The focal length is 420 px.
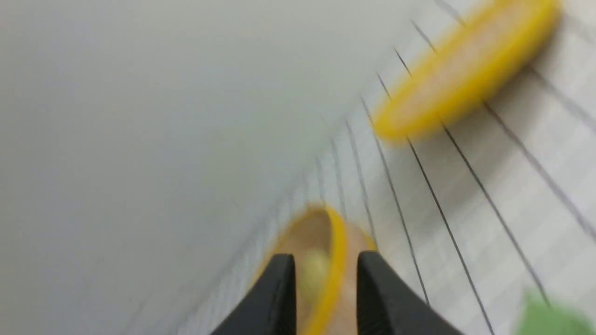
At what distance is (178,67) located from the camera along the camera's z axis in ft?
2.463

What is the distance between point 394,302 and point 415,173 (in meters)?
0.431

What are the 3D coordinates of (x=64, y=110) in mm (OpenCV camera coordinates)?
(-441, -117, 770)

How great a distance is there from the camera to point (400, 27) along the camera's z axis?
2.481ft

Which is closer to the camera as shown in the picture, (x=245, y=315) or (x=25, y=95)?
(x=245, y=315)

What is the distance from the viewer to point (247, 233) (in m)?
0.937

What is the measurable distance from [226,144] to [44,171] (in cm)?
35.5

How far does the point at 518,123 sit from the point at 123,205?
0.760 m

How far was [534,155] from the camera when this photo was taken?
14.09 inches

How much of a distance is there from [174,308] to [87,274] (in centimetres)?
21.1

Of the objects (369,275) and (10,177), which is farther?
(10,177)

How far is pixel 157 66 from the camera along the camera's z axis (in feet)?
2.453

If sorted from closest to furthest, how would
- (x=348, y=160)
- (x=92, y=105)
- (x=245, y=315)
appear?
(x=245, y=315)
(x=348, y=160)
(x=92, y=105)

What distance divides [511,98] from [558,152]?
0.096m

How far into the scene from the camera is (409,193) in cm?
49.7

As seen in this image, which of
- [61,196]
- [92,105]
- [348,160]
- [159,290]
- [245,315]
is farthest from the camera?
[159,290]

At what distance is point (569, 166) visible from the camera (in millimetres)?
323

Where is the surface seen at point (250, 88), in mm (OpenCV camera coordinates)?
(-105, -161, 781)

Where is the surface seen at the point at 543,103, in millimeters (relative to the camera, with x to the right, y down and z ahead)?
(208, -63, 373)

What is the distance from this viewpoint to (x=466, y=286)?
36.0 cm

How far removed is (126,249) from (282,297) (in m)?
0.935

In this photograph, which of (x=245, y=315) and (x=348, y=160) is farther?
(x=348, y=160)

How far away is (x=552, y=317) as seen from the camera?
264mm
